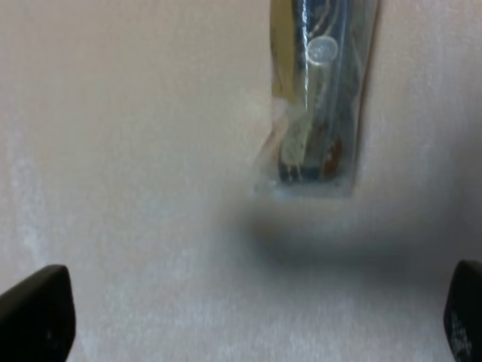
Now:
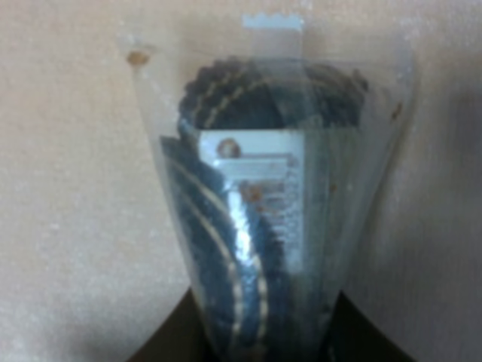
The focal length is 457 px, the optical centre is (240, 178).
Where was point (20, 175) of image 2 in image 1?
out of view
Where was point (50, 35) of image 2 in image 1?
out of view
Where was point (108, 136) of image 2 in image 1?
out of view
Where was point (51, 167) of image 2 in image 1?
out of view
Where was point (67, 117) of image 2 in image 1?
out of view
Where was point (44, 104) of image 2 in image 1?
out of view
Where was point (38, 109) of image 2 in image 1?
out of view
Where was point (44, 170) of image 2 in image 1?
out of view
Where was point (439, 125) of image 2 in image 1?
out of view
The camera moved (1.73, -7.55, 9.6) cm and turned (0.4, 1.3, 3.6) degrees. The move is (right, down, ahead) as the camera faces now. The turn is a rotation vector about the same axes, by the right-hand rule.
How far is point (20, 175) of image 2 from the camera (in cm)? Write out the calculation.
Match in image 1: out of view, so can't triangulate
Depth ≈ 9.5 cm
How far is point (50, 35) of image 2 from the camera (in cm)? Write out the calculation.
Match in image 1: out of view, so can't triangulate
Depth ≈ 9.1 cm
